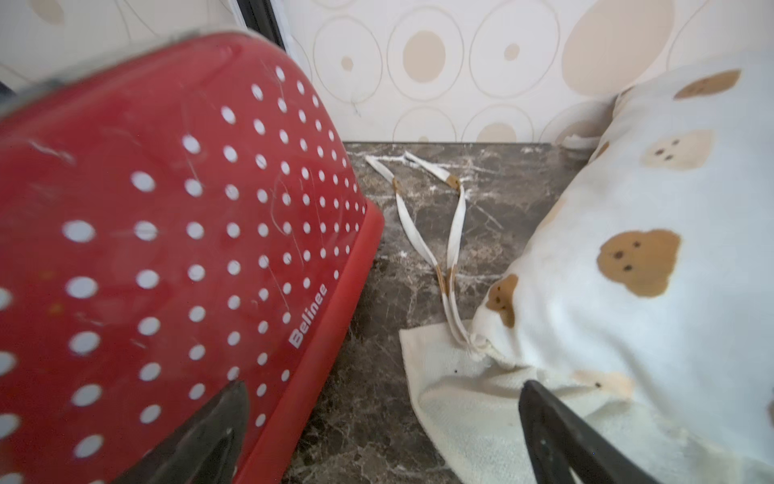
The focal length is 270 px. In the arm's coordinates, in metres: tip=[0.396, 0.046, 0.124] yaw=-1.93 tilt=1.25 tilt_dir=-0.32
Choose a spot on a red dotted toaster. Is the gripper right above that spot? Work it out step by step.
Red dotted toaster: pixel (167, 251)
Where the gripper would land: (404, 452)
Gap right in the picture ≈ -0.082 m
Gap up in the picture ≈ 0.041 m
Picture right, in the arm's axes = (cos(yaw), sin(yaw)) = (cos(-1.93), sin(-1.93)) = (-0.352, -0.936)
Picture up, in the arm's axes = (-sin(yaw), cos(yaw)) = (0.936, -0.352)
Move = gap right × picture right + gap up × picture up = -0.082 × (-0.352, -0.936) + 0.041 × (0.936, -0.352) = (0.067, 0.062) m
Goal = tip + move = (0.396, 0.046) + (0.067, 0.062) = (0.463, 0.108) m
Length of the move = √(0.067² + 0.062²) = 0.091 m
Lined up (within 0.02 m)? 0.091 ≥ 0.02, so no
